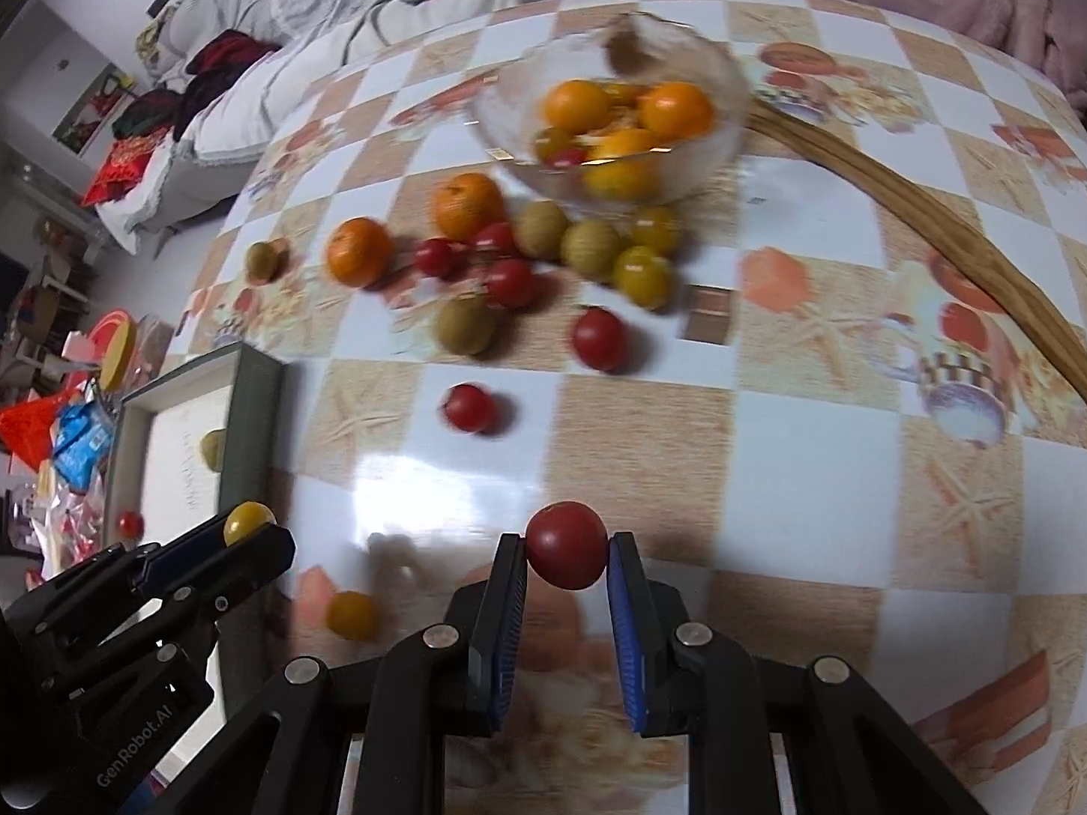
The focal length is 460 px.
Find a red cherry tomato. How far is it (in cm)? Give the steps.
Location: (566, 544)
Endpoints: (564, 501), (570, 590)
Size in the image = sqrt((570 - 564)^2 + (590 - 501)^2) = 89 px
True size ≈ 2.4 cm
Distance from the camera = focal length * true size / size in the image = 460 * 2.4 / 89 = 12.4 cm
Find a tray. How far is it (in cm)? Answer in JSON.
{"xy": [178, 439], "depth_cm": 25.2}
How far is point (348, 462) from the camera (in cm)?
20.1
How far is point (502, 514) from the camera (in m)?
0.173
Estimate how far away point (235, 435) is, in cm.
19.5
